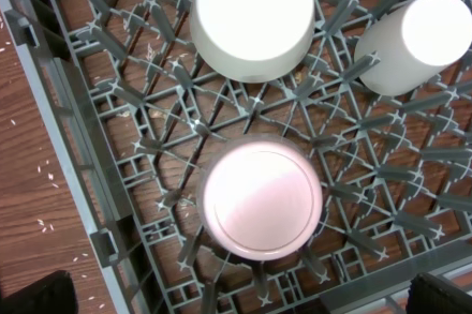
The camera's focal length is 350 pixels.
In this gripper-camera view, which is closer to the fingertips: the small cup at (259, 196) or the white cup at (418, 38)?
The small cup.
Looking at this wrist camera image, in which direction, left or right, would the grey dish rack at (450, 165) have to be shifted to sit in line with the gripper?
Left.
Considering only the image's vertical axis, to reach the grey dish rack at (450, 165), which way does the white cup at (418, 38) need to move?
Down.
